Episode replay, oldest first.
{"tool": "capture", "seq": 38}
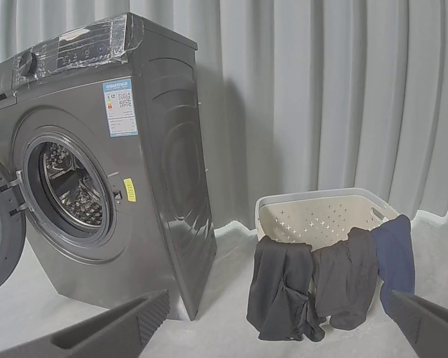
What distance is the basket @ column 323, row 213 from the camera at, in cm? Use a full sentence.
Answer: The distance from the camera to the basket @ column 323, row 213 is 72 centimetres.
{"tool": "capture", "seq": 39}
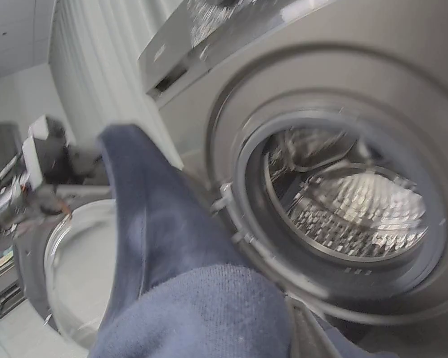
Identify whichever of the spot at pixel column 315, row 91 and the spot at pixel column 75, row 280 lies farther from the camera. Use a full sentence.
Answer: Looking at the spot at pixel column 315, row 91 and the spot at pixel column 75, row 280, the one further back is the spot at pixel column 75, row 280.
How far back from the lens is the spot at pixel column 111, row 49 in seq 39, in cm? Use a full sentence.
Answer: The estimated depth of the spot at pixel column 111, row 49 in seq 39 from the camera is 155 centimetres.
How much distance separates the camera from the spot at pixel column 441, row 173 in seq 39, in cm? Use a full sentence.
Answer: From the lens, the spot at pixel column 441, row 173 in seq 39 is about 17 centimetres away.
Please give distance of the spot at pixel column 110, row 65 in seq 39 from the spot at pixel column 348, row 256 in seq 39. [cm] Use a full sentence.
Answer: From the spot at pixel column 110, row 65 in seq 39 to the spot at pixel column 348, row 256 in seq 39 it is 196 centimetres.
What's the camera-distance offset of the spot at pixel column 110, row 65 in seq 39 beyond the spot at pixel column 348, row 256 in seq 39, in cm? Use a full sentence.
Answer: Relative to the spot at pixel column 348, row 256 in seq 39, the spot at pixel column 110, row 65 in seq 39 is further back by 124 centimetres.
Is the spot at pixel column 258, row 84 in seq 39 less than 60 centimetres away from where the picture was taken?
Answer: Yes.
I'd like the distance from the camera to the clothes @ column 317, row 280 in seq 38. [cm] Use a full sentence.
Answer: Looking through the camera, the clothes @ column 317, row 280 in seq 38 is about 48 centimetres away.
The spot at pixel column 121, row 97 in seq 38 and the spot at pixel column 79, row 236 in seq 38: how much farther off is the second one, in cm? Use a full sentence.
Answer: The camera's distance to the spot at pixel column 79, row 236 in seq 38 is greater than its distance to the spot at pixel column 121, row 97 in seq 38 by 22 centimetres.
